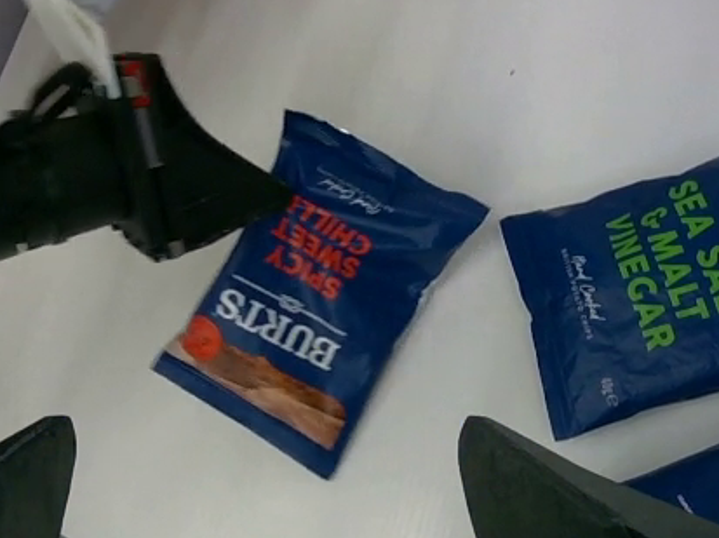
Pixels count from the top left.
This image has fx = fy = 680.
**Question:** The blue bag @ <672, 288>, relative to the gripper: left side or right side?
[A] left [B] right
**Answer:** B

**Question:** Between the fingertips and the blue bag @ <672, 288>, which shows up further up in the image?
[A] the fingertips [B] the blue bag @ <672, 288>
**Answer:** B

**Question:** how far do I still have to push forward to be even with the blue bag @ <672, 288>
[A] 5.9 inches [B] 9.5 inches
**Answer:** A

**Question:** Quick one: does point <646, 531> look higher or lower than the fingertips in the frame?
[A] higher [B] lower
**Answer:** B

